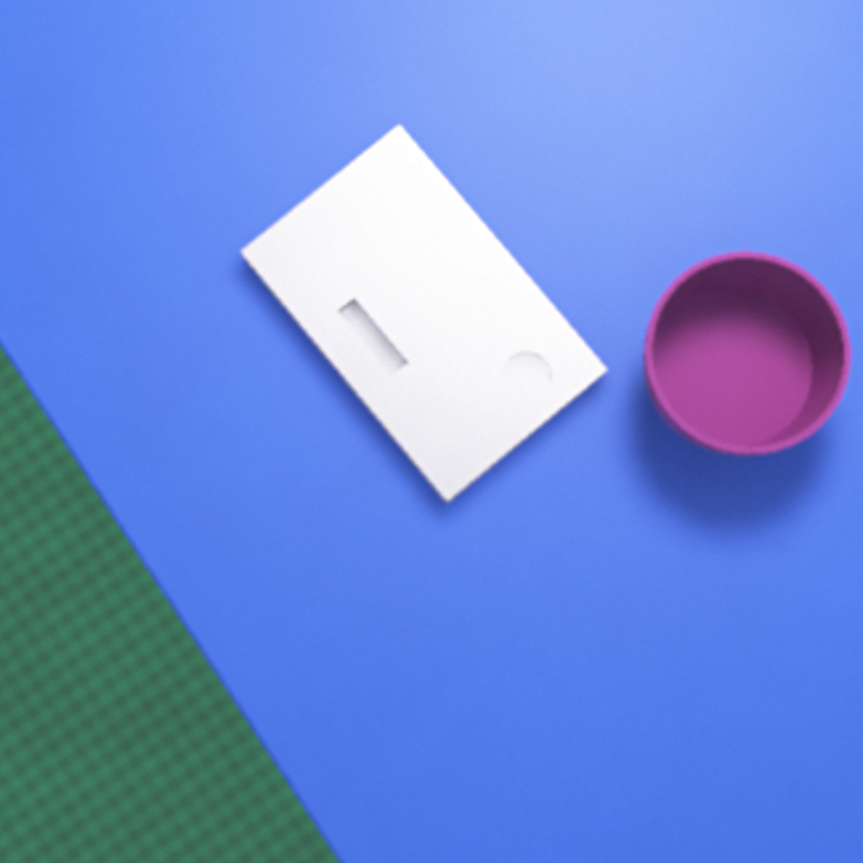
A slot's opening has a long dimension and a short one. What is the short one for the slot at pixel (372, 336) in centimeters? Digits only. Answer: 1.1
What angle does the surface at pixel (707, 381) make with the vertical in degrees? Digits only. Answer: 90
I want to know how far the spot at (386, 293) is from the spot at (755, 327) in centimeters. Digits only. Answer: 18.6
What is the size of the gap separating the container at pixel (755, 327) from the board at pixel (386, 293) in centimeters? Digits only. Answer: 1.8
